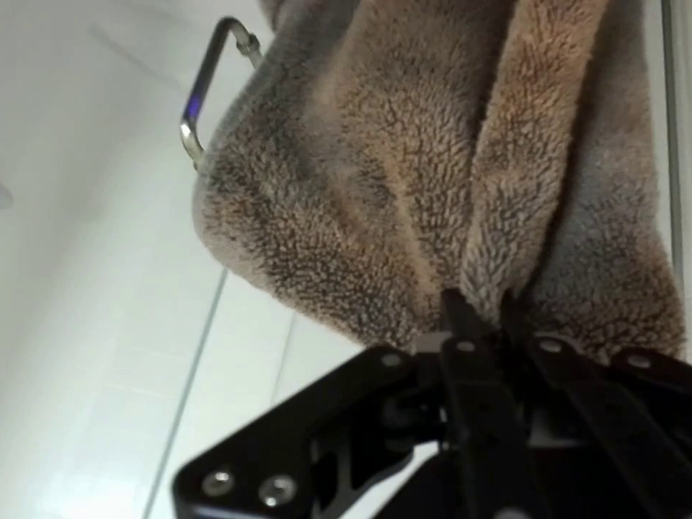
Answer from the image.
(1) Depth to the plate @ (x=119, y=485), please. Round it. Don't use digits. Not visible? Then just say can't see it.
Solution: can't see it
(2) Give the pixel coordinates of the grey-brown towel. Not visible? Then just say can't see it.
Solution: (x=414, y=144)
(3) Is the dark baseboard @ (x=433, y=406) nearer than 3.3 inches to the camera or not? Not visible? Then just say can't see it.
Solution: can't see it
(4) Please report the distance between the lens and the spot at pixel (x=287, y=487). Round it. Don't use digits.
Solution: Three inches
